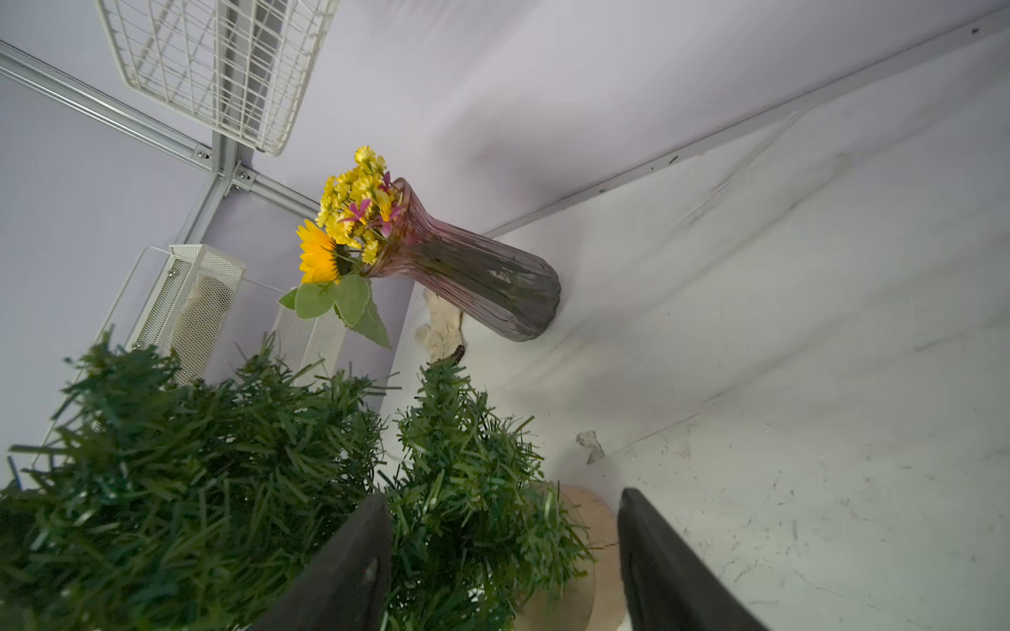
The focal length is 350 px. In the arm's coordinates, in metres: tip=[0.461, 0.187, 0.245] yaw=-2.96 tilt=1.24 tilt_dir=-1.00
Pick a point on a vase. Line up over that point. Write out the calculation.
Vase: at (492, 279)
Where the gripper would land: (771, 546)
Error right in the picture ≈ -0.152 m
Error up in the picture ≈ 0.231 m
Picture right, in the arm's axes = (cos(yaw), sin(yaw)) = (cos(-2.96), sin(-2.96)) = (-0.984, -0.181)
Picture up, in the arm's axes = (-sin(yaw), cos(yaw)) = (0.181, -0.984)
Move = error right × picture right + error up × picture up = -0.152 × (-0.984, -0.181) + 0.231 × (0.181, -0.984) = (0.191, -0.200) m
Target = tip + move = (0.461, 0.187) + (0.191, -0.200) = (0.652, -0.013) m
Distance to move = √(0.191² + (-0.200)²) = 0.277 m
Lined up already (within 0.02 m)? 0.277 ≥ 0.02, so no
